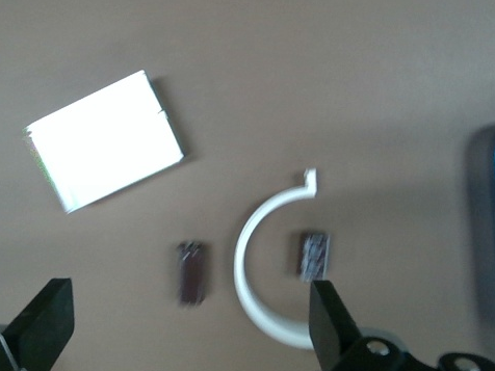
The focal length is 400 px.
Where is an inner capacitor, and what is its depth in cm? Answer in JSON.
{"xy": [314, 255], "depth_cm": 40.9}
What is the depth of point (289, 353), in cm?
44.6
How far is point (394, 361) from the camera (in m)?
0.10
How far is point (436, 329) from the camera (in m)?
0.44
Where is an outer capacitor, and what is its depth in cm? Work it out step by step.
Location: (190, 271)
Edge pixels: (191, 241), (191, 305)
Apparent span = 305 - 241 = 64 px
Actual span ≈ 6.7 cm
Depth = focal length * actual span / apparent span = 400 * 6.7 / 64 = 41.9 cm
